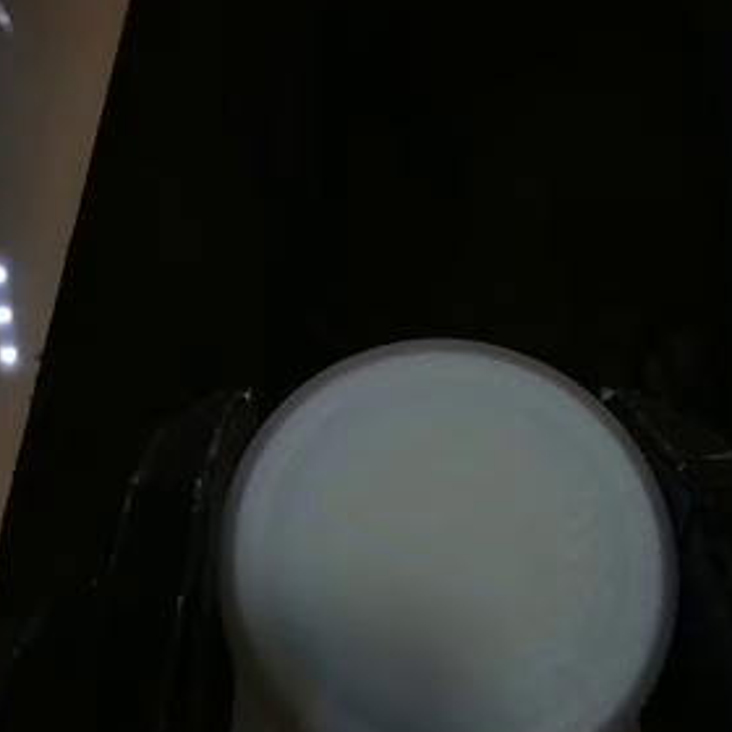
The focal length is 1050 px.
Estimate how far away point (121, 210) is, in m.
0.60
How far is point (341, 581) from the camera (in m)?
0.08
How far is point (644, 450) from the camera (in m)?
0.09
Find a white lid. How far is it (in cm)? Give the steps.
Location: (448, 550)
Edges: (229, 557), (670, 579)
Span in pixels = √((670 - 229)² + (579 - 557)²) = 442 px
Actual span ≈ 3.3 cm
Distance = focal length × actual span / span in pixels = 1050 × 3.3 / 442 = 7.8 cm
